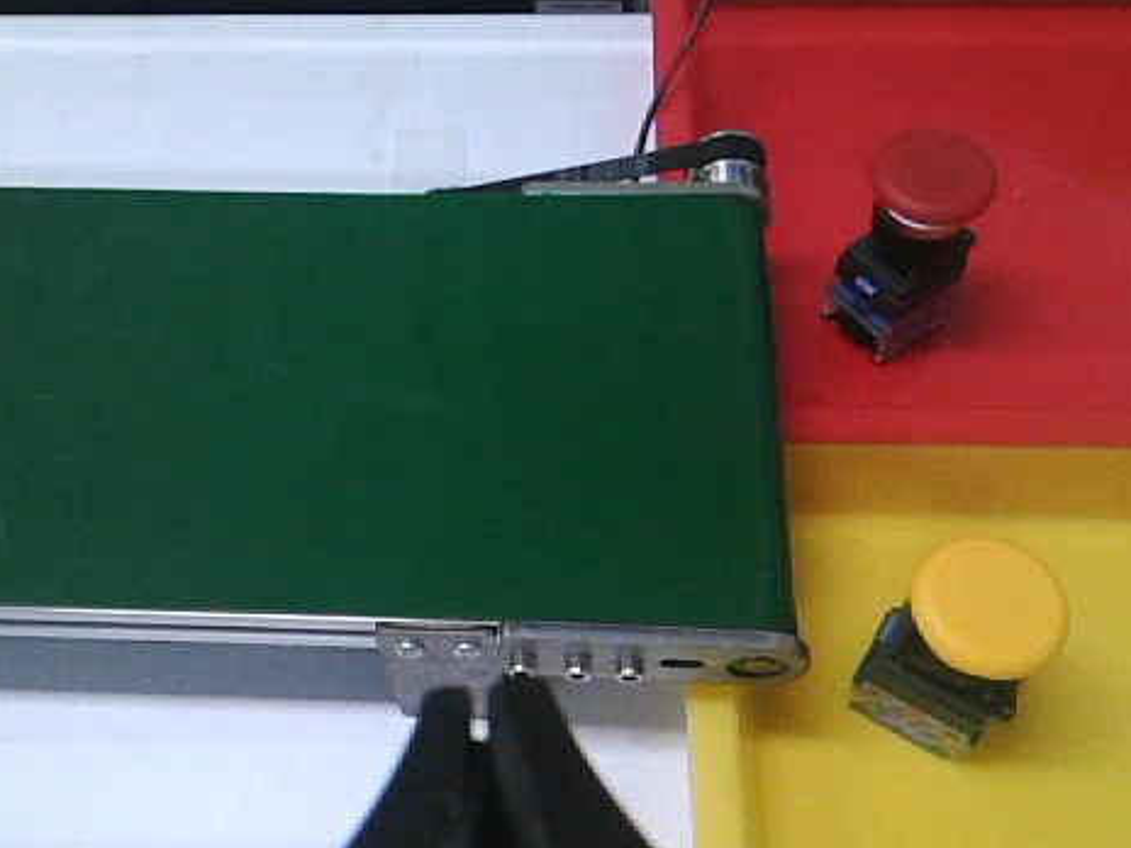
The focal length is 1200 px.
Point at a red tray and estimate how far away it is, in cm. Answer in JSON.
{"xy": [1085, 42], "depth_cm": 50.4}
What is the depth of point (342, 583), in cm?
32.4
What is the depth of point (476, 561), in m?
0.326
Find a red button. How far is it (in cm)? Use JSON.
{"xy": [934, 176], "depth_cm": 37.1}
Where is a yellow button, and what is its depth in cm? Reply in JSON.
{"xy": [988, 607], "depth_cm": 30.2}
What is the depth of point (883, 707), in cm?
35.4
